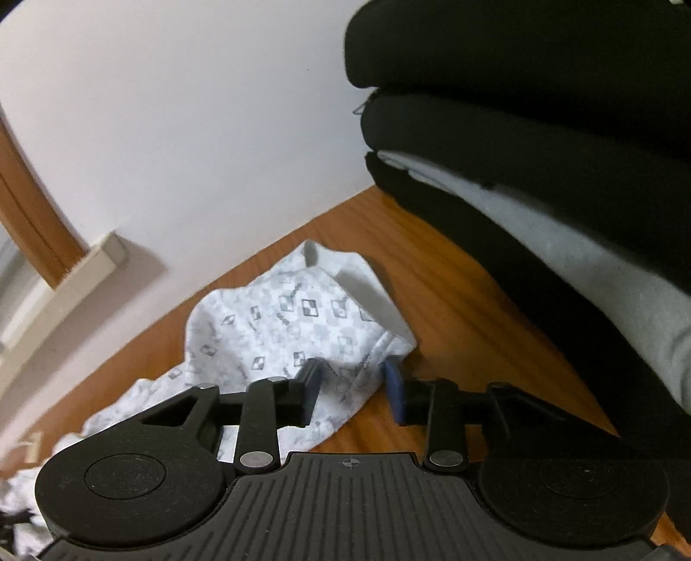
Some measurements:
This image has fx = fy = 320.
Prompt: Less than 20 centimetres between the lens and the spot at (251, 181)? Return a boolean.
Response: false

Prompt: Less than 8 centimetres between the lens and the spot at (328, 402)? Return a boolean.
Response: false

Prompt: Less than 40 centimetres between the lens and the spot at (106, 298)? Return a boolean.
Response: true

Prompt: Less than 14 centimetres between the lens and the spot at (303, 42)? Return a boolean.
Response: false

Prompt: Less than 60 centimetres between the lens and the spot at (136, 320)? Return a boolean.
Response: true

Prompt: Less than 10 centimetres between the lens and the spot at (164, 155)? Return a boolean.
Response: false

